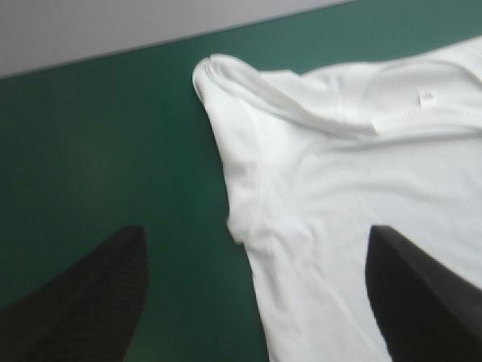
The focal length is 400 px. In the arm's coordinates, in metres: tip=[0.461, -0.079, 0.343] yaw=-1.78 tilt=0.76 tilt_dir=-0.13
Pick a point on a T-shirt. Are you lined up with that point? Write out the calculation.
T-shirt: at (388, 161)
Where the gripper would land if lowered straight down: (281, 294)
Gap right in the picture: about 0.113 m
Gap up in the picture: about 0.123 m
Picture right, in the arm's axes = (cos(yaw), sin(yaw)) = (cos(-1.78), sin(-1.78)) = (-0.208, -0.978)
Picture up, in the arm's axes = (-sin(yaw), cos(yaw)) = (0.978, -0.208)
Move = gap right * picture right + gap up * picture up = 0.113 * (-0.208, -0.978) + 0.123 * (0.978, -0.208) = (0.097, -0.136) m
Goal = tip + move = (0.461, -0.079) + (0.097, -0.136) = (0.558, -0.215) m
Distance to move = sqrt(0.097^2 + (-0.136)^2) = 0.167 m
Lined up (within 0.02 m)? 0.167 >= 0.02, so no
